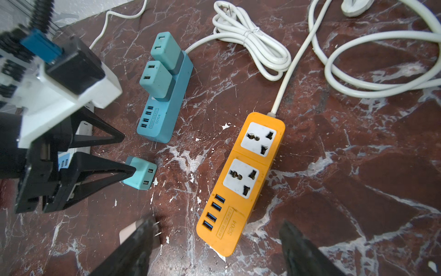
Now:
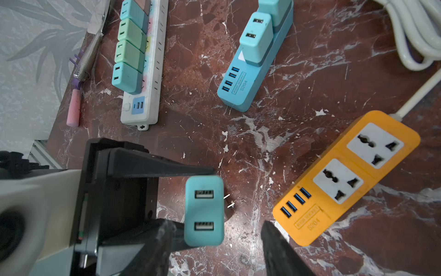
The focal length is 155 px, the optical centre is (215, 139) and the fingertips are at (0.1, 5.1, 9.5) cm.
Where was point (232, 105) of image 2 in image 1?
[153, 138]
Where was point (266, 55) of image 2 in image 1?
[171, 91]
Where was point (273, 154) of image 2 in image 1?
[197, 173]
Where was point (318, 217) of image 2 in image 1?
[234, 218]
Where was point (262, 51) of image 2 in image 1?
[163, 88]
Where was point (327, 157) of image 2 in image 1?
[229, 160]
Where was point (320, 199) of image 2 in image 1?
[232, 200]
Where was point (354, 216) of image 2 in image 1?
[271, 208]
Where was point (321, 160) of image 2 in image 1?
[226, 163]
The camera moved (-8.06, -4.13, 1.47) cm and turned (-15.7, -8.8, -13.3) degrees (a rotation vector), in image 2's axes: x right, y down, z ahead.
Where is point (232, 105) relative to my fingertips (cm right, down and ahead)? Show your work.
In image 1: (153, 138)
Lens distortion: small
Without the rotation = (153, 138) rotated by (15.7, 8.8, 13.3) degrees = (184, 84)
Parallax in x = 184 - 232 = -48 px
Pixels from centre = 184 - 215 = -31 px
Depth = (focal length · move right - pixels from centre · move ahead) / parallax = (155 · (-8.06) - (-31) · 1.47) / (-48) = (-1249.3 - (-45.57)) / (-48) = -1203.73 / (-48) = 25.1 cm
Right of the camera ≈ 2.8 cm
Down from the camera ≈ -5.1 cm
From the fingertips = (right, down, depth) - fingertips = (2.8, -5.1, 25.1) - (0.1, 5.1, 9.5) = (2.7, -10.2, 15.6) cm
Between the fingers? no
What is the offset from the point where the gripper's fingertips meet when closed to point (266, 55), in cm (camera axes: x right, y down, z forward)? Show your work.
In image 1: (171, 91)
Lens distortion: small
Without the rotation = (171, 91) rotated by (15.7, 8.8, 13.3) degrees = (210, 34)
Parallax in x = 210 - 266 = -56 px
Pixels from centre = 210 - 215 = -5 px
Depth = (focal length · move right - pixels from centre · move ahead) / parallax = (155 · (-8.06) - (-5) · 1.47) / (-56) = (-1249.3 - (-7.35)) / (-56) = -1241.95 / (-56) = 22.2 cm
Right of the camera ≈ 7.3 cm
Down from the camera ≈ -11.3 cm
From the fingertips = (right, down, depth) - fingertips = (7.3, -11.3, 22.2) - (0.1, 5.1, 9.5) = (7.2, -16.4, 12.7) cm
Between the fingers? no
